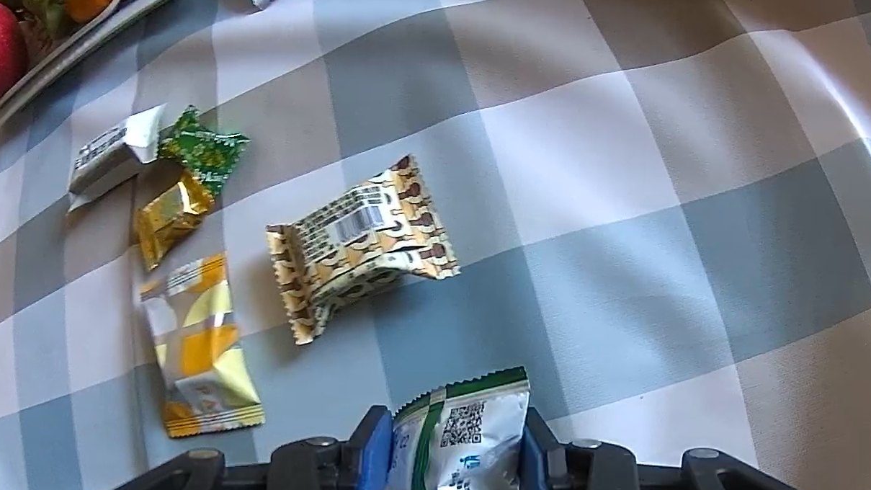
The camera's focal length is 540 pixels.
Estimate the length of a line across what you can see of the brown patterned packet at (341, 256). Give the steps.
Actual size: about 6.8 cm
Edge pixels: (278, 286), (435, 213)
Size in pixels = sqrt((435 - 278)^2 + (286 - 213)^2) = 173 px
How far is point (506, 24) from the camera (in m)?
0.223
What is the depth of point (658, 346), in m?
0.180
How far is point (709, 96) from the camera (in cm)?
19.6
